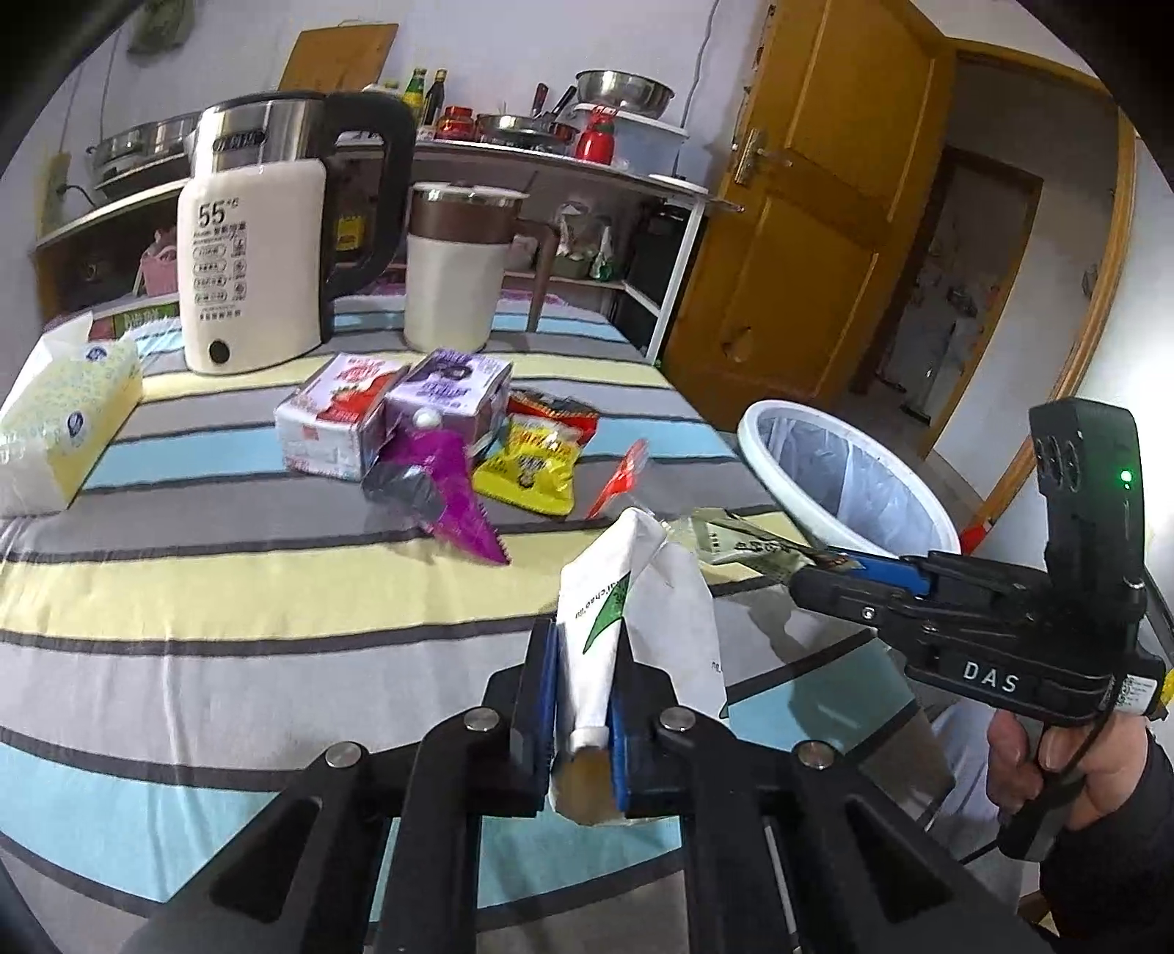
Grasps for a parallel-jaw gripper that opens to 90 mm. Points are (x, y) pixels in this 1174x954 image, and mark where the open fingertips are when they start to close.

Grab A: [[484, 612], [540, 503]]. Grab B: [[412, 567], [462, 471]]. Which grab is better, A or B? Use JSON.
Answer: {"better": "B", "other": "misses"}

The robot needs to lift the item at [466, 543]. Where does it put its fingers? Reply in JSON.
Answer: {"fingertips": [[354, 506], [485, 502]]}

